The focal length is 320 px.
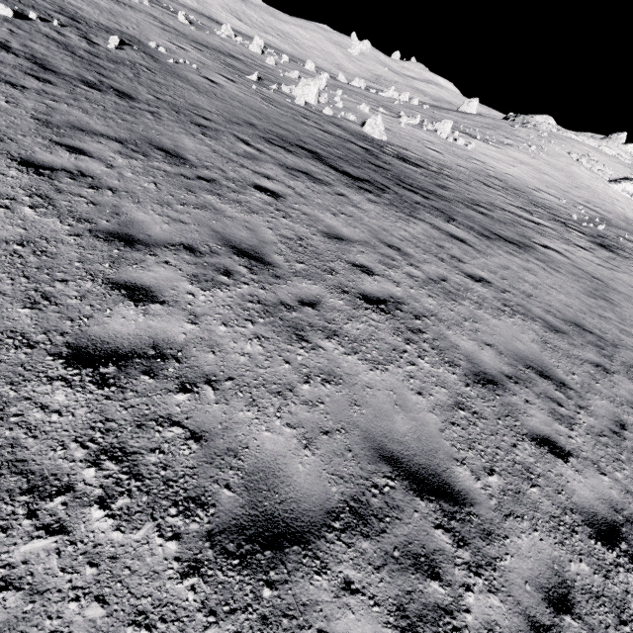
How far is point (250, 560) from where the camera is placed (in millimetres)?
2277

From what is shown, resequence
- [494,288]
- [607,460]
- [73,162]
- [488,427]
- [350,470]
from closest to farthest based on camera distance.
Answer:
[350,470] → [488,427] → [607,460] → [73,162] → [494,288]

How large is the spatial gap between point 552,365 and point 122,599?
7.30 meters

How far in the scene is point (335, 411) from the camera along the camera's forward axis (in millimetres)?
3521

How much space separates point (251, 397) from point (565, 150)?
6286 cm

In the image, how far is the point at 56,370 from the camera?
2777mm

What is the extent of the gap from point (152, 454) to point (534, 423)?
5.00 m

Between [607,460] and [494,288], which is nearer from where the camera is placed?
[607,460]

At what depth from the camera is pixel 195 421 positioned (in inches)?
113

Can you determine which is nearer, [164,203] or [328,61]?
[164,203]

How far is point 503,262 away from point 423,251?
394 centimetres

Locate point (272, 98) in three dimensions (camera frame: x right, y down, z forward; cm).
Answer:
(-256, -1267, 1839)

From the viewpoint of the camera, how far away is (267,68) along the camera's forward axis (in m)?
28.9

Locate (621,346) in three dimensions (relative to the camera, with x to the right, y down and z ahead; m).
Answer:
(8.29, 0.82, 8.60)

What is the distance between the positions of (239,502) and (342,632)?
1.10 metres

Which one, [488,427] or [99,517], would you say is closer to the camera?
[99,517]

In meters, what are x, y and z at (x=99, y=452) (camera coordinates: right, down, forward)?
(-1.67, 1.05, 2.44)

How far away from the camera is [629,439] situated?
5.26m

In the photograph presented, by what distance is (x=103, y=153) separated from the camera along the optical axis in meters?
6.08

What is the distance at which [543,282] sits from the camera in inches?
412

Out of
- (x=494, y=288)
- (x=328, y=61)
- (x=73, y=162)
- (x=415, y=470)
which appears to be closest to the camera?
(x=415, y=470)

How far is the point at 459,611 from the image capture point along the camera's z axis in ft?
8.22

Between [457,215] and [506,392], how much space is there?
34.0 feet
